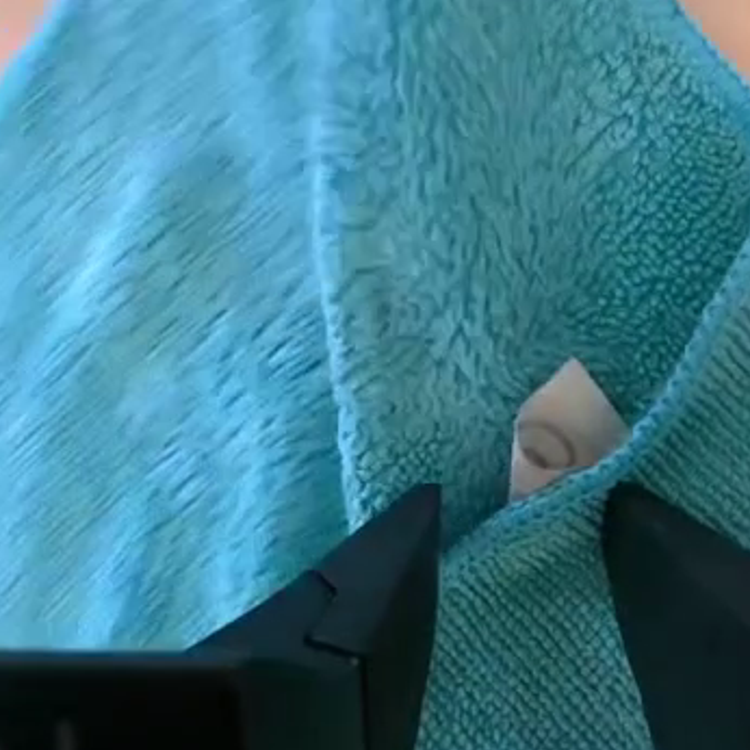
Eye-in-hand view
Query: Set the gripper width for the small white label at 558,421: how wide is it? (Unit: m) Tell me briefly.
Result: The small white label at 558,421 has a width of 0.013 m.
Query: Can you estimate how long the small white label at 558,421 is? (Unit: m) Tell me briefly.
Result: Along its longest axis, the small white label at 558,421 measures 0.019 m.
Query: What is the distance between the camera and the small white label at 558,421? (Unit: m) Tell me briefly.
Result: The small white label at 558,421 appears at a camera distance of 0.113 m.
